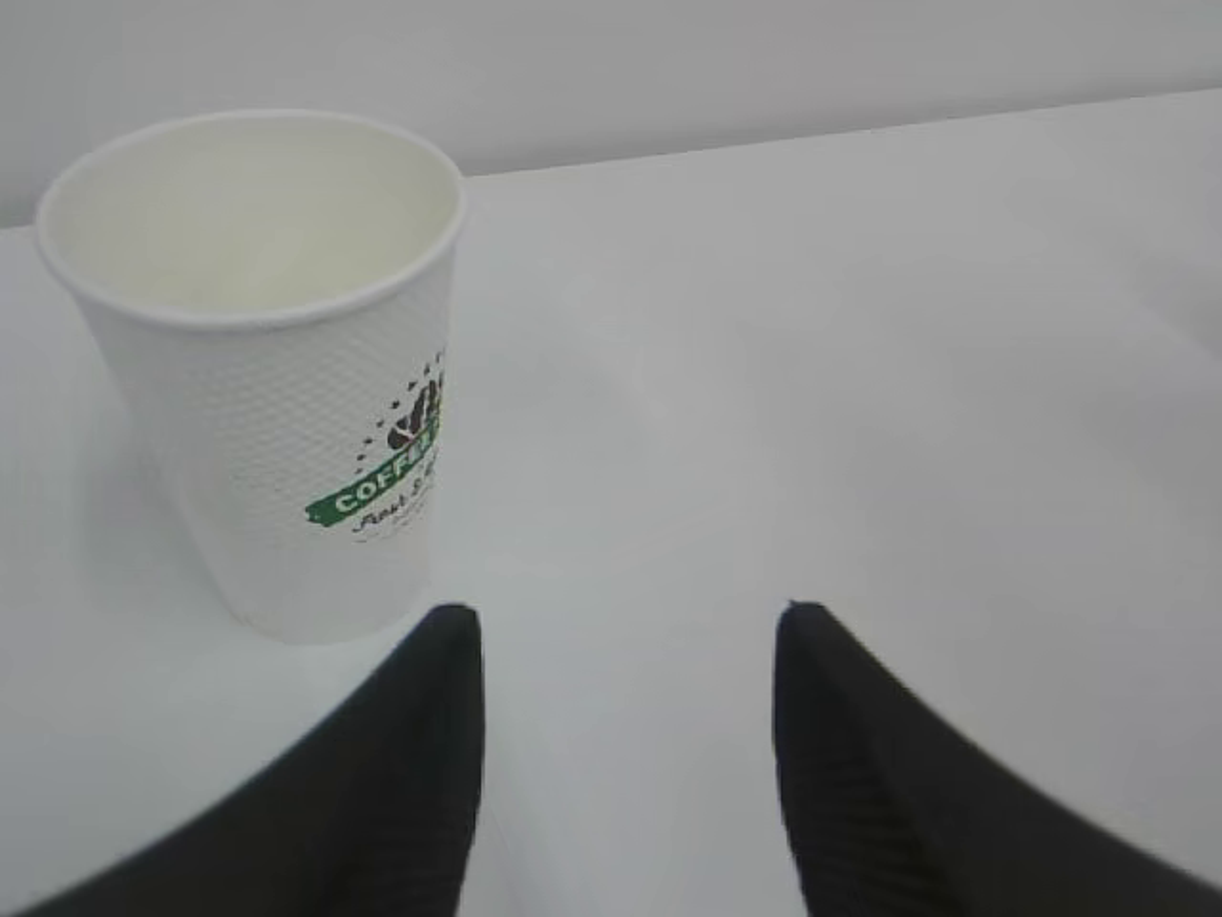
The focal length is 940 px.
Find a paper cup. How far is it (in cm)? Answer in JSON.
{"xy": [289, 383], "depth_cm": 17.9}
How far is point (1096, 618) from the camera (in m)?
0.275
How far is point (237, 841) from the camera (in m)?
0.070
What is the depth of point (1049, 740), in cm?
24.3
